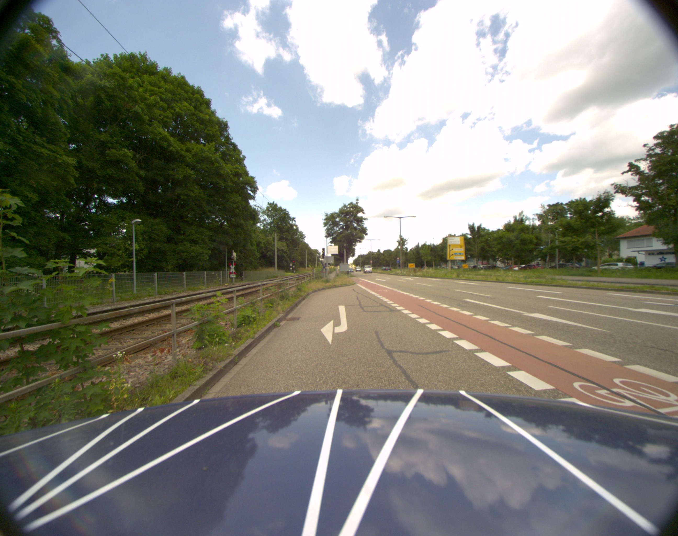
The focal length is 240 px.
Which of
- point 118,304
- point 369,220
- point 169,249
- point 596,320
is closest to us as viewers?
point 596,320

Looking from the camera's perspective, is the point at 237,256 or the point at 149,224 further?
the point at 237,256

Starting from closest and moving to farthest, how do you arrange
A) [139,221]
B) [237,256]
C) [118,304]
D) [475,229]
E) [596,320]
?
[596,320] < [118,304] < [139,221] < [237,256] < [475,229]

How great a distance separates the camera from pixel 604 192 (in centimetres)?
2260

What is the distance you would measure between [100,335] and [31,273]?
14683 mm

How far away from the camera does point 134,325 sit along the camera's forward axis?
275 centimetres

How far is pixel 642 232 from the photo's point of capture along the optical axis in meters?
43.4

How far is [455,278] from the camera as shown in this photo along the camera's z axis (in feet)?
75.1

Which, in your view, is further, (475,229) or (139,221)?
(475,229)

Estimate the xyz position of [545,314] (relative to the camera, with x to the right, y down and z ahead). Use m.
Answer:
(6.29, 1.36, 7.30)

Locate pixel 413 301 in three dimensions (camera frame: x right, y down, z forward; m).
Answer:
(3.29, 1.39, 10.68)

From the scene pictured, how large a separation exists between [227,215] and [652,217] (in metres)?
42.7

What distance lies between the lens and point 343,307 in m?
10.0

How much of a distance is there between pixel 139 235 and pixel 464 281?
25.2m

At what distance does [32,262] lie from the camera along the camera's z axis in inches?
438

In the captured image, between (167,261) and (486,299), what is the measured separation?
2199 cm

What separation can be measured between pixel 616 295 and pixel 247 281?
2815 centimetres

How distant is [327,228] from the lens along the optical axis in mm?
39783

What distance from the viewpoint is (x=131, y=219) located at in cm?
1682

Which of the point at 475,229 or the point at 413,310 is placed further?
the point at 475,229

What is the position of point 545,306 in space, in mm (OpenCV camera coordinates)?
(7363, 1292, 8535)

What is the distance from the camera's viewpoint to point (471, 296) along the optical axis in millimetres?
11851

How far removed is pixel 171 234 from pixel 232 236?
6971mm
